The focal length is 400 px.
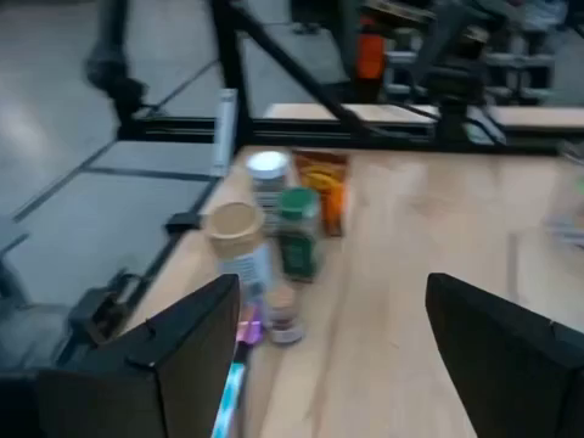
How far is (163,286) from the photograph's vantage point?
0.477 m

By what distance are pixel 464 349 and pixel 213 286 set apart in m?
0.059

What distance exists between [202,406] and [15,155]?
331.6 centimetres

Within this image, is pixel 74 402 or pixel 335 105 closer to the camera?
pixel 74 402

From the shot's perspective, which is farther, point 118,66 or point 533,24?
point 533,24

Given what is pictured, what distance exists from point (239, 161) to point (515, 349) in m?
0.654

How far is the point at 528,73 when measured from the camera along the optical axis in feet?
6.256

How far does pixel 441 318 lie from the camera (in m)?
0.096

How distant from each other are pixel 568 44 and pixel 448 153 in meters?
3.322

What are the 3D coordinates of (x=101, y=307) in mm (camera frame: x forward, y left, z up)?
(399, 194, -90)

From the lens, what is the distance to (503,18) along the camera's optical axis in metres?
0.346

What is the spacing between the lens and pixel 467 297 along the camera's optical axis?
8.6cm

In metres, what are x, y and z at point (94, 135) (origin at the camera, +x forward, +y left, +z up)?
(2.822, 1.422, 0.599)

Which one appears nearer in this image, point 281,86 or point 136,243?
point 136,243

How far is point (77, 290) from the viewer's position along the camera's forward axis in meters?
1.659

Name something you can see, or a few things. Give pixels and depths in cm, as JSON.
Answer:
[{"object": "spice jars", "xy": [298, 237], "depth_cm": 41.5}]

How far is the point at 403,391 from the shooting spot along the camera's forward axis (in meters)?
0.351

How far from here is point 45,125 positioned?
3075 millimetres
